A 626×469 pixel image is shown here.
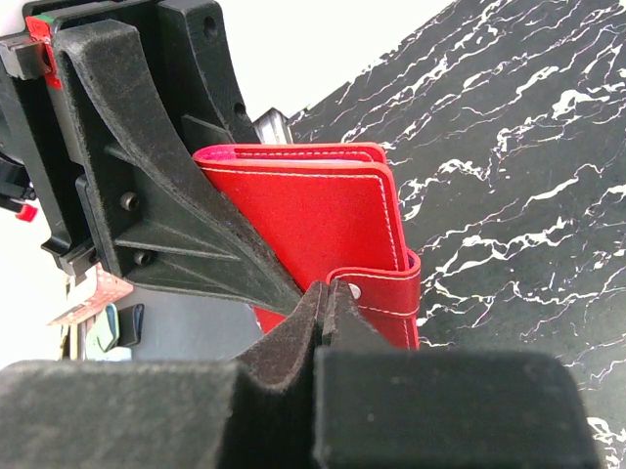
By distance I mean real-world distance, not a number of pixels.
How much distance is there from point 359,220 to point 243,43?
60.9 cm

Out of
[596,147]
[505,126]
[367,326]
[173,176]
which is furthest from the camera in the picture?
[505,126]

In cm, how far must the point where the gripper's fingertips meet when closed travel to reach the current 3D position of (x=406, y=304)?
2.9

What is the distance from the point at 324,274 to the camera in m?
0.16

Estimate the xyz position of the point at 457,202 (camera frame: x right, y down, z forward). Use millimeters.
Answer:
(177, -39, 505)

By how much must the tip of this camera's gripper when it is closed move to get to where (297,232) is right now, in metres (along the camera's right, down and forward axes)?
(-0.011, -0.020, 0.003)

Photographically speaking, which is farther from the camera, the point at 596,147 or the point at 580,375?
the point at 596,147

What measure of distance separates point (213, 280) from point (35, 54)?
0.321 feet

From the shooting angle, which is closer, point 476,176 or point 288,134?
point 476,176

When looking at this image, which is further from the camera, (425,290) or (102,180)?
(425,290)

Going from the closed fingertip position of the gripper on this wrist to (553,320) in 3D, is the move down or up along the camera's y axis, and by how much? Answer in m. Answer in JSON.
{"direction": "down", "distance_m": 0.067}

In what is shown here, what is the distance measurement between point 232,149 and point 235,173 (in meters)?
0.01

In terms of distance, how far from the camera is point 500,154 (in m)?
0.49

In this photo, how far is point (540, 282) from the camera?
41.8cm

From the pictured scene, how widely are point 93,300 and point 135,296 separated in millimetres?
71

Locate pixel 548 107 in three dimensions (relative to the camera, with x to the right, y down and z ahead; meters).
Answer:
(0.276, -0.149, 0.474)

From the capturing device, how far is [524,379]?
3.1 centimetres

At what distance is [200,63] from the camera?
157mm

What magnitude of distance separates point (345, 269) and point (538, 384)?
12.0cm

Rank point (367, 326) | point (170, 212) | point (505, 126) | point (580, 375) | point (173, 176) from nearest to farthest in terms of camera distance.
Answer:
point (367, 326)
point (173, 176)
point (170, 212)
point (580, 375)
point (505, 126)

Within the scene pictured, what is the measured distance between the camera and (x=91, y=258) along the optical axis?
17.8 cm

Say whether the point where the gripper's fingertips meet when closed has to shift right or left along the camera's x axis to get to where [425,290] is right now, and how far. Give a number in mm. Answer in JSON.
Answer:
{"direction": "right", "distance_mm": 128}

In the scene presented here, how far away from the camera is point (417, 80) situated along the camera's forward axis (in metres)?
0.60

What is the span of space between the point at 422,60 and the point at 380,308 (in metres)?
0.55

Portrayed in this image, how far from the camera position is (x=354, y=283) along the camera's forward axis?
0.15 metres

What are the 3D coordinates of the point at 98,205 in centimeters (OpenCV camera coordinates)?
(-7.5, -1.0, 15.6)

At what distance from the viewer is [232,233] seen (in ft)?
0.51
